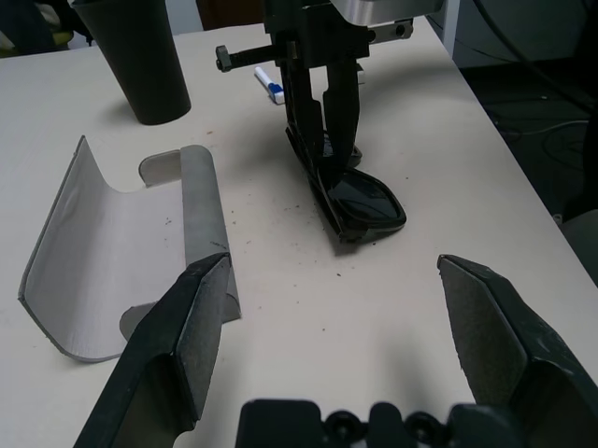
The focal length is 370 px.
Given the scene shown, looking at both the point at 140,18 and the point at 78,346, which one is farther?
the point at 140,18

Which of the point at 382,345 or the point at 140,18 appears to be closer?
the point at 382,345

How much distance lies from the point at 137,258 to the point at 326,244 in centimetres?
12.1

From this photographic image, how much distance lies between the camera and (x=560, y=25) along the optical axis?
68.13 inches

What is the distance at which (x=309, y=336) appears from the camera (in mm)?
172

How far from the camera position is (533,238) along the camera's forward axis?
194mm

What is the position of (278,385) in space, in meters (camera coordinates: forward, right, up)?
(0.157, -0.009, -0.069)

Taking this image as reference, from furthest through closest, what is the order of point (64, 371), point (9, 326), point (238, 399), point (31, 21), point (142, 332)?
point (31, 21) → point (9, 326) → point (64, 371) → point (238, 399) → point (142, 332)

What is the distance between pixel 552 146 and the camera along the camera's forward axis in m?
1.439

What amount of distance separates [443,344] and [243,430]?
0.125m

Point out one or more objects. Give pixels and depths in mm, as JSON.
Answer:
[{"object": "black sunglasses", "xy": [361, 201], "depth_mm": 220}]

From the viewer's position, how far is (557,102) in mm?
1669

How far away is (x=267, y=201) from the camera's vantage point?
0.843ft

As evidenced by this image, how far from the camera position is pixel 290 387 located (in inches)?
6.11

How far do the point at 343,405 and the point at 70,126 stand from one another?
43.4 centimetres

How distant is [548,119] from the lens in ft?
5.188

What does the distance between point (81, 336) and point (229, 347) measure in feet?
0.254

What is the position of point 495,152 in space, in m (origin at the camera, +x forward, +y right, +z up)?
(0.257, 0.138, 0.053)
